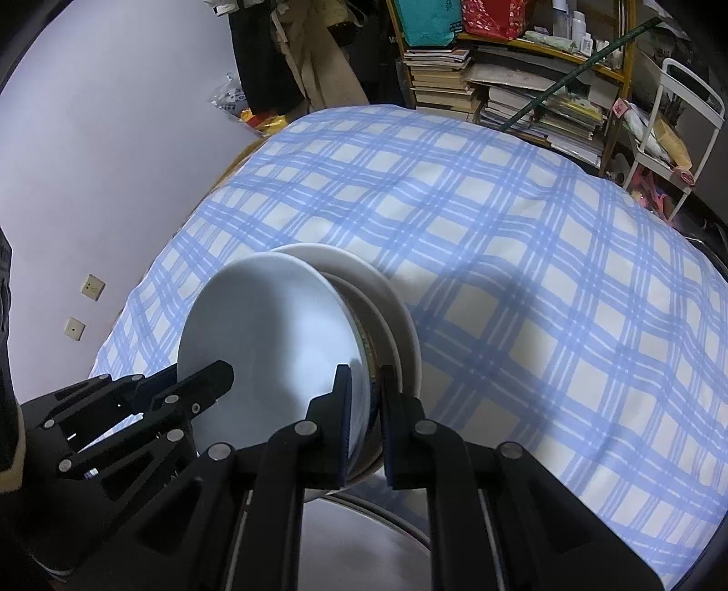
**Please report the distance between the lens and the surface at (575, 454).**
0.117m

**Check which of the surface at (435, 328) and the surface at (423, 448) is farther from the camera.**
the surface at (435, 328)

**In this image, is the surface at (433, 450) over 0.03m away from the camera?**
yes

